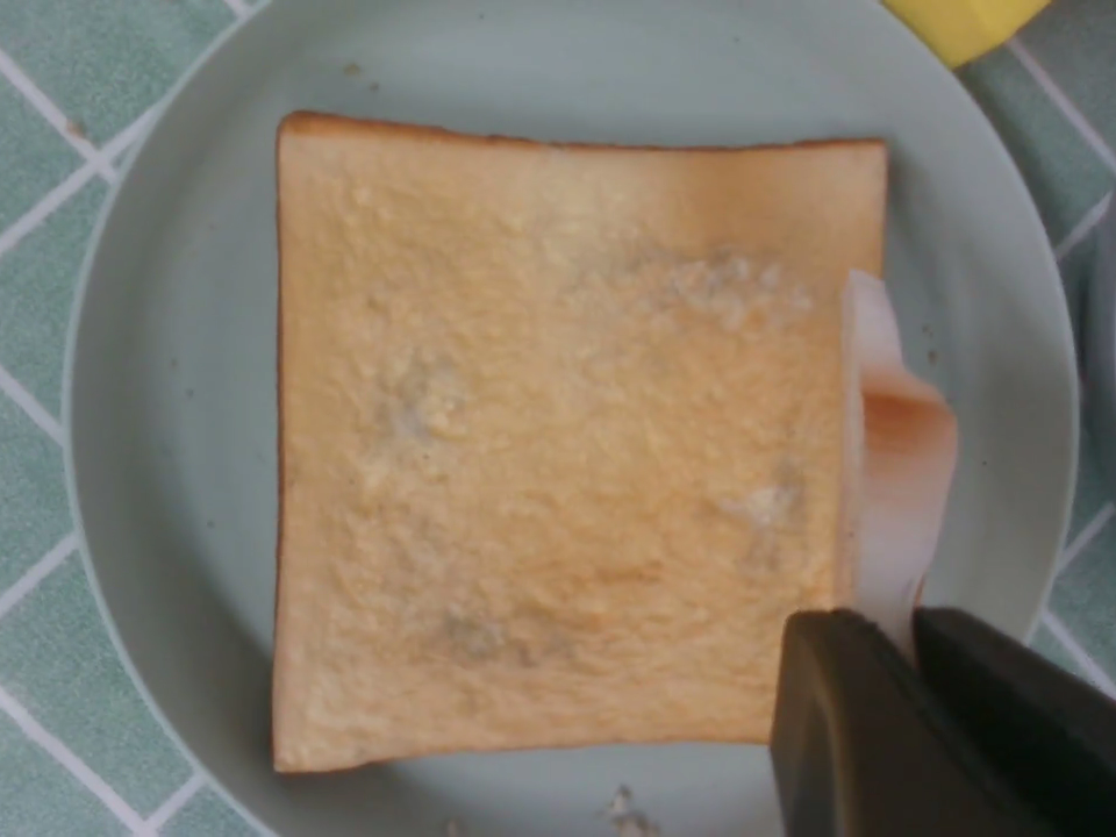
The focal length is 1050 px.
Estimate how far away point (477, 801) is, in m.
0.20
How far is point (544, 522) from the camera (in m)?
0.18
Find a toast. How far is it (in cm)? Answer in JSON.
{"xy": [570, 402], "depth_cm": 18.1}
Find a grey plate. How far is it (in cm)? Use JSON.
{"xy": [621, 71], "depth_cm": 20.8}
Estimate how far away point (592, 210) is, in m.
0.18
